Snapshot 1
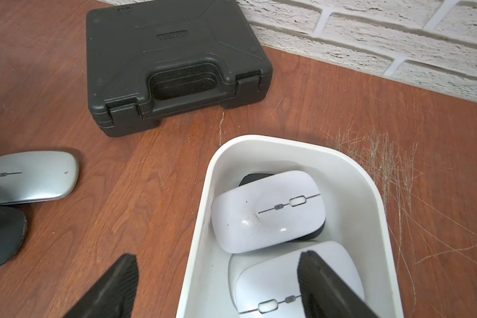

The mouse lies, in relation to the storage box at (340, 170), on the left side of it in the image.
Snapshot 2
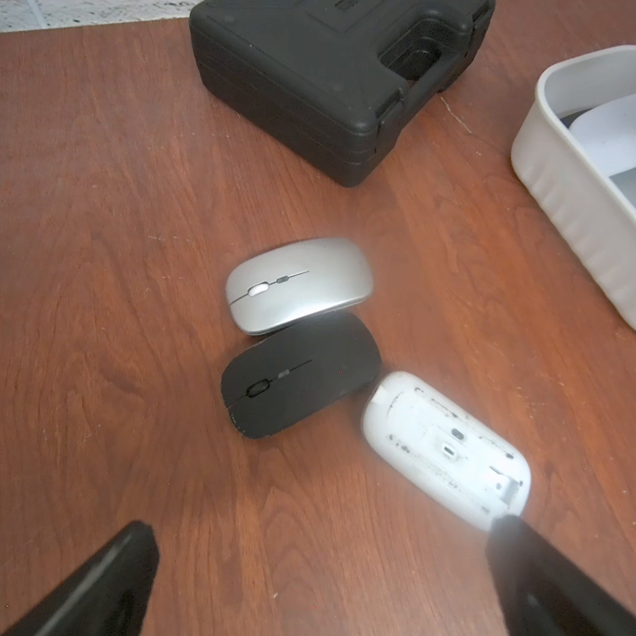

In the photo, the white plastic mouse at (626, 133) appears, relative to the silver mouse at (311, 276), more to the right.
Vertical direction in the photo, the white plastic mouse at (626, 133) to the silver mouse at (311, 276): down.
